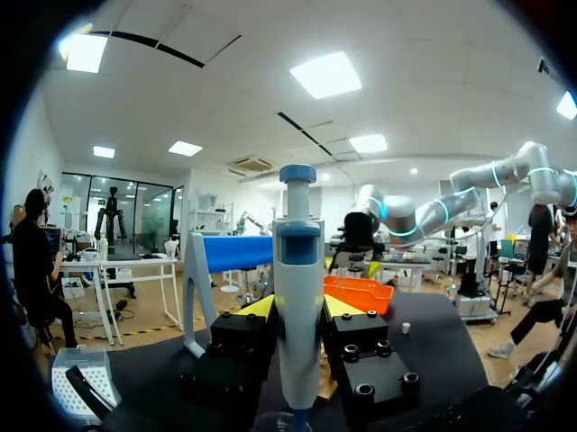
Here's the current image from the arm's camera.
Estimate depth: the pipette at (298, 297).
approximately 0.3 ft
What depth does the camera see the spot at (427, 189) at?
approximately 14.4 ft
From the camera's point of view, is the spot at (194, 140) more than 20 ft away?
no
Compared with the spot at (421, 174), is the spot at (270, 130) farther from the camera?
no
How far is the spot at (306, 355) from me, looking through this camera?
approximately 0.3 ft
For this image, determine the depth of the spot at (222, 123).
approximately 8.2 ft
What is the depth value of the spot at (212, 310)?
approximately 0.9 ft
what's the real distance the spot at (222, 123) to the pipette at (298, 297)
approximately 10.2 ft
